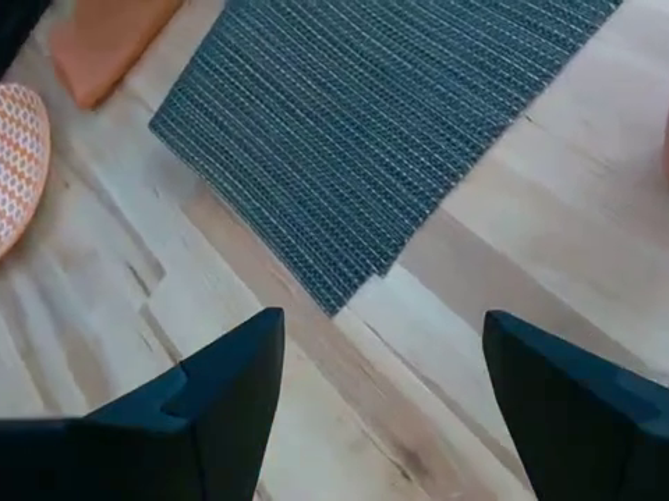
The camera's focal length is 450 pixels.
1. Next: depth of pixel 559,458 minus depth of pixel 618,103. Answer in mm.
approximately -167 millimetres
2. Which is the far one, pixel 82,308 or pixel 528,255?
pixel 82,308
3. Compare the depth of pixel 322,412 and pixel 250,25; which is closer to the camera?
pixel 322,412
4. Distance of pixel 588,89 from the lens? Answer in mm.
approximately 249 millimetres
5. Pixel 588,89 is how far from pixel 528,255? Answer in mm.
approximately 99 millimetres
